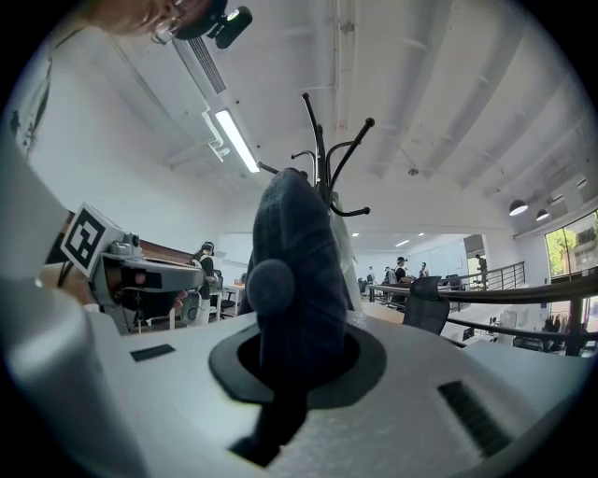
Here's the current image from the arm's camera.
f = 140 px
The spot at pixel <191, 217> or the spot at pixel <248, 133>, farther from camera?
spot at pixel <191, 217>
How far is the spot at pixel <367, 138> from me, looking through this camera? Report lengths in m. Roughly is fine. Digits only.
2.2
I want to know how far the spot at pixel <179, 258> is from the spot at pixel <430, 212>. Report lengths in m. Roughly is fine. Digits only.
6.2
Give me the direct distance from the spot at pixel <406, 209> to the spot at pixel <191, 217>. Report lengths in m. Roughly is fine. Digits only.
5.3
Estimate depth: the spot at pixel <179, 258>. Report lengths in m. Roughly is fine. Digits only.
2.4
Camera distance of the spot at pixel <406, 209>? Report lengths in m. Roughly is fine. Digits only.
3.2
What is the Euclidean distance between the spot at pixel <248, 133> and the spot at pixel <286, 147>? Report lengths in m. Roughly is fine. Digits only.
0.8
